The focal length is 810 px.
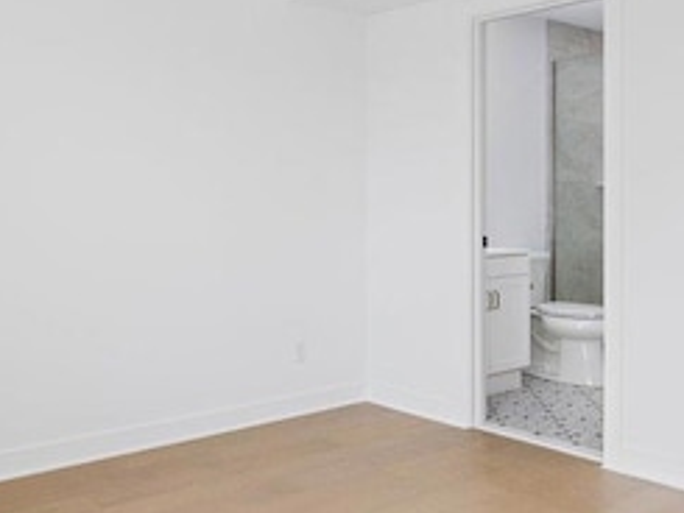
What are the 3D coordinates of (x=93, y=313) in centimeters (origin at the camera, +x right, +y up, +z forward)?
(-115, -26, 369)

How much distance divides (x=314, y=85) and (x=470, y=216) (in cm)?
115

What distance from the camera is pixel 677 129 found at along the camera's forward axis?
11.4 feet

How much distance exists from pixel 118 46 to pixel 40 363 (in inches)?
59.2

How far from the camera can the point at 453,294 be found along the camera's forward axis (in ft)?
14.5

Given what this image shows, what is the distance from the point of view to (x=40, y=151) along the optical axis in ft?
11.5

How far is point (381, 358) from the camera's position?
482 cm

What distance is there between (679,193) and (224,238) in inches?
83.8

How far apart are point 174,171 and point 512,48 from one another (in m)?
2.83

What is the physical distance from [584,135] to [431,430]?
9.67ft

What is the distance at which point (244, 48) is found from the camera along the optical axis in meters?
4.22

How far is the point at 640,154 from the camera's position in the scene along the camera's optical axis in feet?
11.8

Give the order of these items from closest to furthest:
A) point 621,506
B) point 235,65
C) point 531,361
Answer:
point 621,506 → point 235,65 → point 531,361

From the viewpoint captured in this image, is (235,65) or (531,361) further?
(531,361)

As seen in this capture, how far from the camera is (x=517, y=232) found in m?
5.79

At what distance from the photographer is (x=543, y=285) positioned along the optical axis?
5925mm

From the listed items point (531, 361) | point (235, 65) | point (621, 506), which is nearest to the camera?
point (621, 506)

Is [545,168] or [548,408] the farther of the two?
[545,168]

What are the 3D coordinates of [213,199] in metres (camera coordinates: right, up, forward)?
(-0.66, 0.30, 4.12)

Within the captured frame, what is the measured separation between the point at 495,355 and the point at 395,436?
96cm

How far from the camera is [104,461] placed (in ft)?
12.1

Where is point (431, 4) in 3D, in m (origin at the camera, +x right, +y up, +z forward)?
(0.48, 1.39, 4.45)

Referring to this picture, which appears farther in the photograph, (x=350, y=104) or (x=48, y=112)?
(x=350, y=104)
